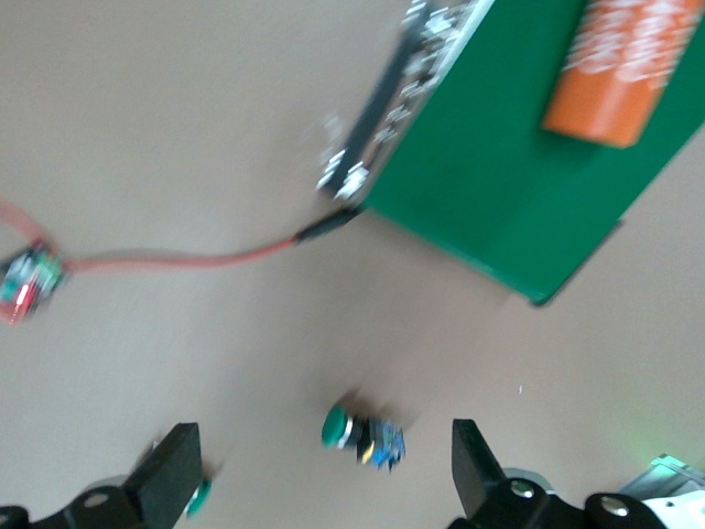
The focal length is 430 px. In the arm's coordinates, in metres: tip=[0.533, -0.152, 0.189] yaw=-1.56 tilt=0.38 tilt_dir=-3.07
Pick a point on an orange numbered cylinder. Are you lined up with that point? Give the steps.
Orange numbered cylinder: pixel (630, 43)
Where the gripper would land: (335, 234)
Error right in the picture ≈ 0.150 m
Error up in the picture ≈ 0.132 m
Picture right, in the arm's axes = (cos(yaw), sin(yaw)) = (cos(-1.56), sin(-1.56)) = (0.011, -1.000)
Picture up, in the arm's axes = (-sin(yaw), cos(yaw)) = (1.000, 0.011)
Move = error right × picture right + error up × picture up = 0.150 × (0.011, -1.000) + 0.132 × (1.000, 0.011) = (0.134, -0.149) m
Goal = tip + move = (0.533, -0.152) + (0.134, -0.149) = (0.667, -0.301) m
Distance to move = √(0.134² + (-0.149)²) = 0.200 m
Lined up (within 0.02 m)? 0.200 ≥ 0.02, so no
